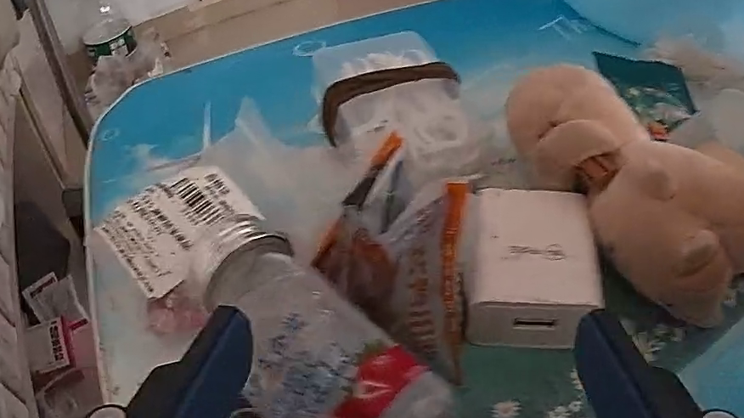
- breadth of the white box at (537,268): 1.4 in
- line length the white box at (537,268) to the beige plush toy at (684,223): 1.8 in
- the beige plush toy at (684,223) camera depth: 5.4 in
